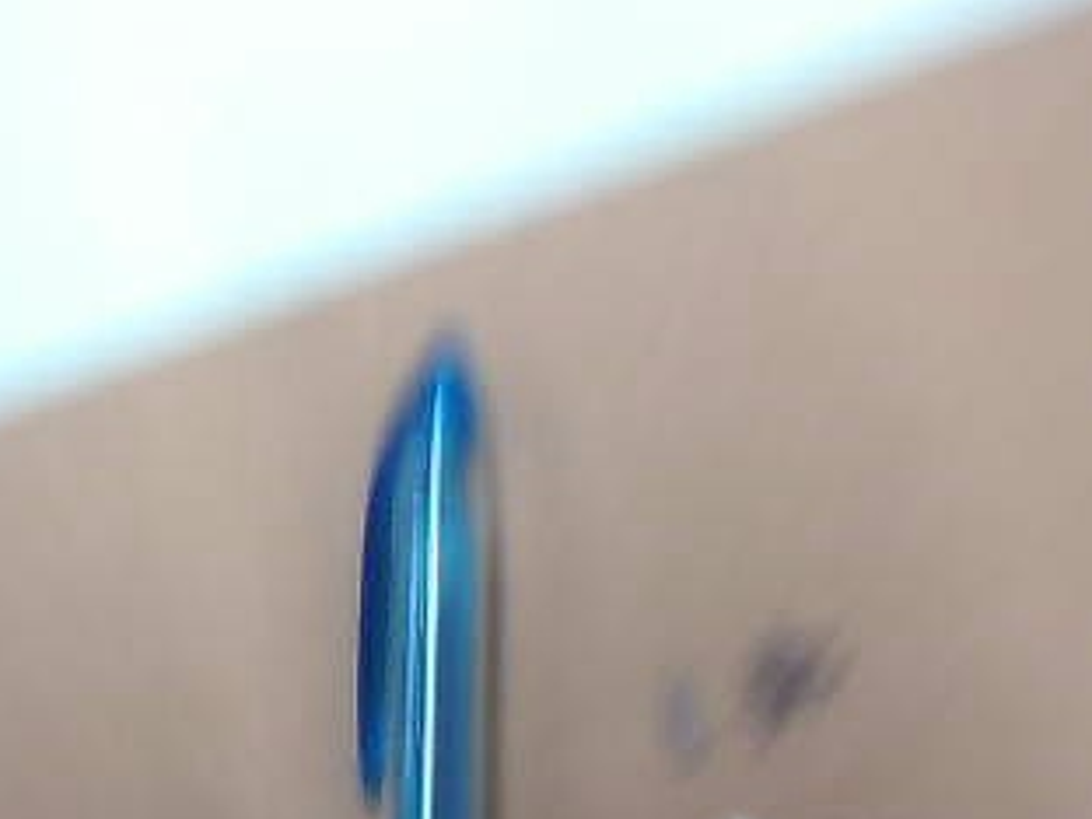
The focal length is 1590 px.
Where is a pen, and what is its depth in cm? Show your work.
Pixel: (421, 593)
Opposite edges: (358, 756), (484, 756)
Apparent size = 484 - 358 = 126 px
Actual size ~ 1.6 cm
Distance from the camera = focal length * actual size / apparent size = 1590 * 1.6 / 126 = 20.2 cm
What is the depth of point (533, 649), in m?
0.207
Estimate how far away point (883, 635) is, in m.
0.200
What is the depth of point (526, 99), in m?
0.233
